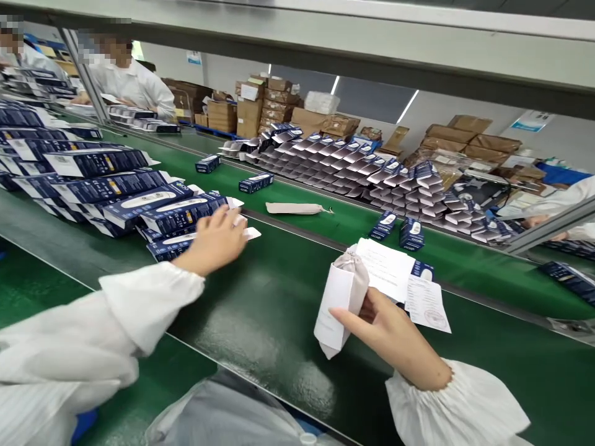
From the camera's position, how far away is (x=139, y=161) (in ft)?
1.502

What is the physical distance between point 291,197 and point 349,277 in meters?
0.547

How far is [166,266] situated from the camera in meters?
0.243

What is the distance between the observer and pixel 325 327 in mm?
260

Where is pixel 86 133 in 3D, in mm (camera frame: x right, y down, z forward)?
(-938, -529, 847)

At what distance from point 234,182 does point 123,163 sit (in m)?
0.368

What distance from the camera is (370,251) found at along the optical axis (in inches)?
15.30

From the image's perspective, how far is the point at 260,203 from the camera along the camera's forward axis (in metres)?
0.648

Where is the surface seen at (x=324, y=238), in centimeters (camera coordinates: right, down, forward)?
(7.1, 5.4, 53.0)

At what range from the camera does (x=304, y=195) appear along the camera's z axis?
76.4 centimetres

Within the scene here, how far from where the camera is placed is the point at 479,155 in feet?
9.769

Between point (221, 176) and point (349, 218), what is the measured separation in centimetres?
54.8

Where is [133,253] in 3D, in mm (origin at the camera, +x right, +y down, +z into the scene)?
(-324, 80, 378)

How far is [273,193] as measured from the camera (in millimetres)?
748

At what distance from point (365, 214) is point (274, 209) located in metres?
0.336

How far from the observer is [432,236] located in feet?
2.370
